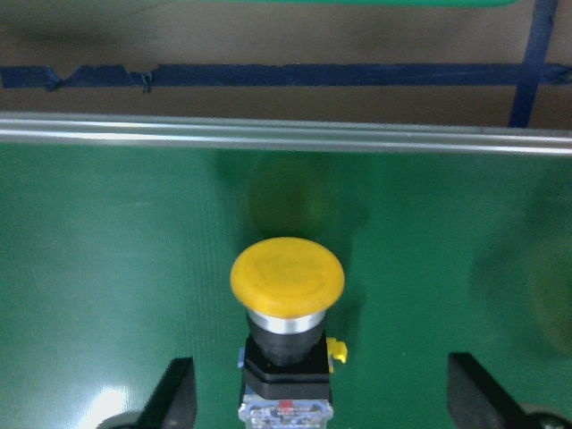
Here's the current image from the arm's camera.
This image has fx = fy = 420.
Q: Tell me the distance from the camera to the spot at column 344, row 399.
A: The depth is 19.7 centimeters.
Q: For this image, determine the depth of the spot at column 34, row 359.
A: I'd say 18.5 centimeters.
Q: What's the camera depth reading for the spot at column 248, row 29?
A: The depth is 18.5 centimeters.
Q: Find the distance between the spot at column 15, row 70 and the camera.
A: I'd estimate 19.4 centimeters.
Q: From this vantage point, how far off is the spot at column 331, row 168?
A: Estimated at 14.3 centimeters.
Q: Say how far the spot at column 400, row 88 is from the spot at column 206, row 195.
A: approx 11.0 centimeters
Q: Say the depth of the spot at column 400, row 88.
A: The camera is 19.7 centimeters from the spot at column 400, row 88.
